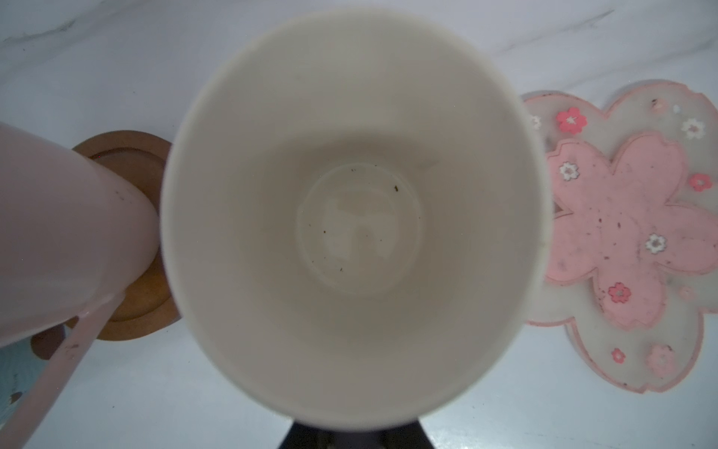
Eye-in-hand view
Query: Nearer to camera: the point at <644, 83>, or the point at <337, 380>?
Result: point at <337, 380>
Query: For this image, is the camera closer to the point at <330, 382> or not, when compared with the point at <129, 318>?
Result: yes
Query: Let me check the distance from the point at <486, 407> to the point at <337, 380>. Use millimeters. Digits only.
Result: 119
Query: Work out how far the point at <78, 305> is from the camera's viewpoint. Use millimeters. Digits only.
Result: 98
